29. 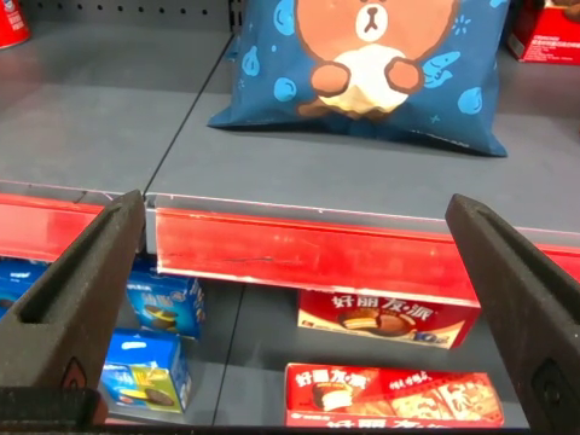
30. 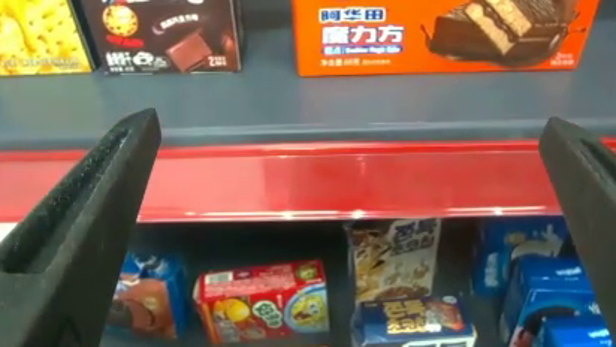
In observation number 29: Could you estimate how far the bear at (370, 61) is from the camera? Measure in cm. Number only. 25.7
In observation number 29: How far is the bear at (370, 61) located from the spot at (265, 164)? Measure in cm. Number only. 9.6
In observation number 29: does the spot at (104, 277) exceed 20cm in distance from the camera no
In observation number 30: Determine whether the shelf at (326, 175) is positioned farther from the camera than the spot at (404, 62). no
